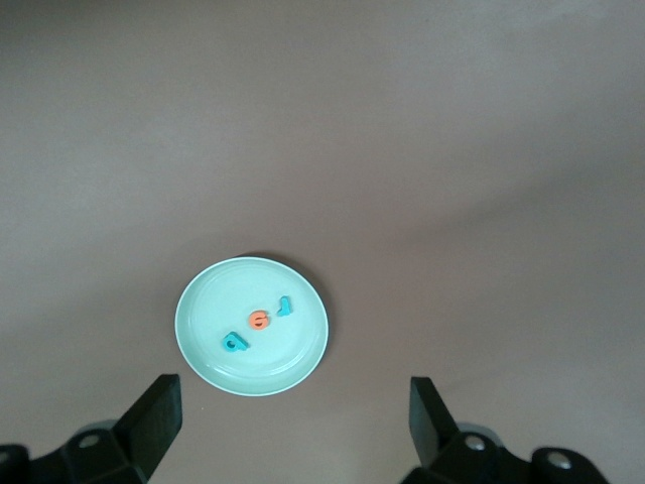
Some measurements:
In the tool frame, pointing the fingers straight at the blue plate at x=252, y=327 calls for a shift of 8.3 cm to the left and 9.4 cm down.
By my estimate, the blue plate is 52.3 cm from the camera.
